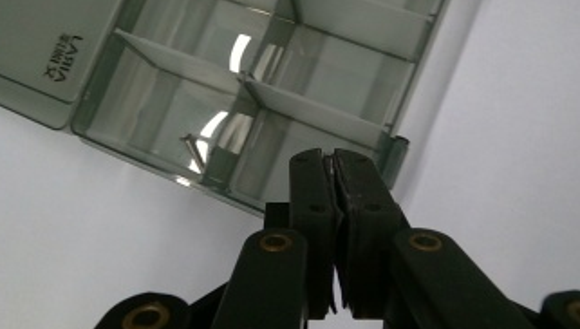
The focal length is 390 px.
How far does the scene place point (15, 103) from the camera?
20.9 centimetres

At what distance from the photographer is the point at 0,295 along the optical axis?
8.23 inches

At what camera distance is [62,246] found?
0.21 metres

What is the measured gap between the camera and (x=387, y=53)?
7.87 inches

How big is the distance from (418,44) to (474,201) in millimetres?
78

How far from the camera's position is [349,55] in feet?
0.67

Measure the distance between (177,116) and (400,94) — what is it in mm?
115

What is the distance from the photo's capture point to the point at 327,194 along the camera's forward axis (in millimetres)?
88

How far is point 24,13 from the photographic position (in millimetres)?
218

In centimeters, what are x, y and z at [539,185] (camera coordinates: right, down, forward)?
(11.8, 1.0, 18.1)

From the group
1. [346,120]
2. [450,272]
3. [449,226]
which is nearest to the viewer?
[450,272]

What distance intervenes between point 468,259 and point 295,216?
0.03 m

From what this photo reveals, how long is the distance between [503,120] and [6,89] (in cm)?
25.5

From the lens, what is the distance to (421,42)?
16.6 cm

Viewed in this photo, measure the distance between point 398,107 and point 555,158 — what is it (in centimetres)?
9.0

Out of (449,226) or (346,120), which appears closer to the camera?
(346,120)

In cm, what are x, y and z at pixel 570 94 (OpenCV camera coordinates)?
(13.5, -3.3, 18.5)

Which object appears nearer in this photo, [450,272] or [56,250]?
[450,272]

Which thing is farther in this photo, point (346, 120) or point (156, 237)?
point (156, 237)

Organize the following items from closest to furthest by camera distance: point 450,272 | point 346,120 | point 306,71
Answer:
point 450,272 → point 346,120 → point 306,71

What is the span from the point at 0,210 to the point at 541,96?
0.29 metres

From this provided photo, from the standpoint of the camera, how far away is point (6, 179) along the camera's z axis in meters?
0.22

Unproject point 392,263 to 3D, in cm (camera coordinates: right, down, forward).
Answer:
(2.0, 1.9, 7.3)
